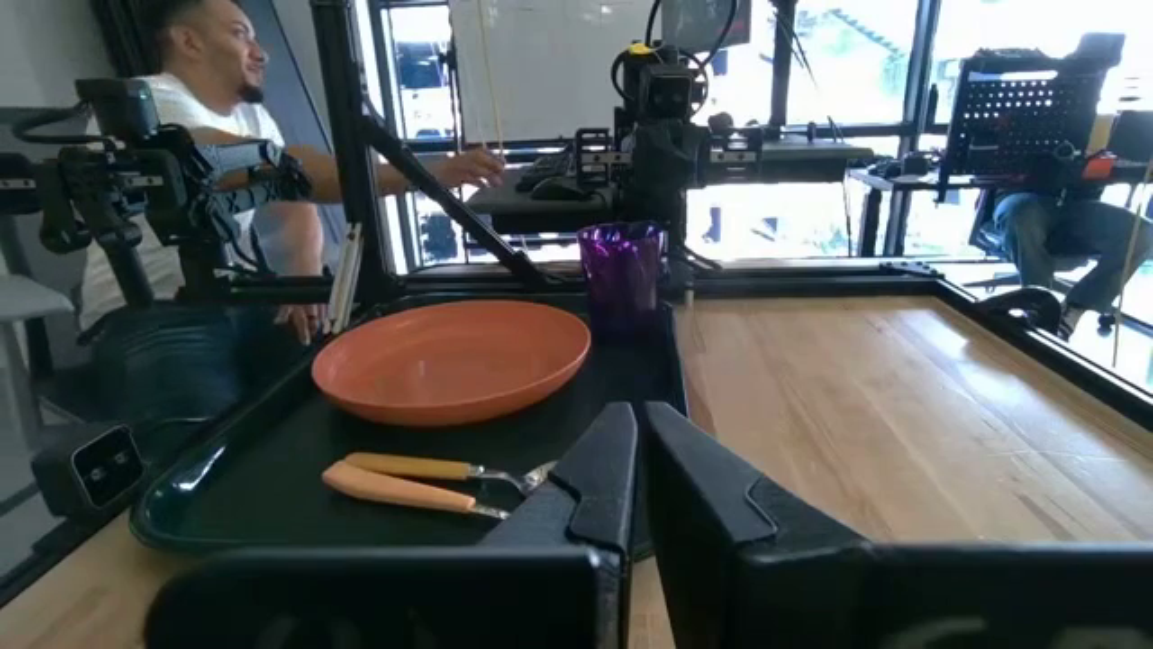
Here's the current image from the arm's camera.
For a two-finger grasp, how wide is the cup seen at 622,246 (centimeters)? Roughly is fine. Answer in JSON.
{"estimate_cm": 8}

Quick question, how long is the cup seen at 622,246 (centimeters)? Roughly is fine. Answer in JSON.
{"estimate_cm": 13}

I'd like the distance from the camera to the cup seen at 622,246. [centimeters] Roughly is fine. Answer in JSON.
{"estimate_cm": 61}

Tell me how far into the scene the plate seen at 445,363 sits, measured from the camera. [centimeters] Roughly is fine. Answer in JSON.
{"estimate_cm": 59}

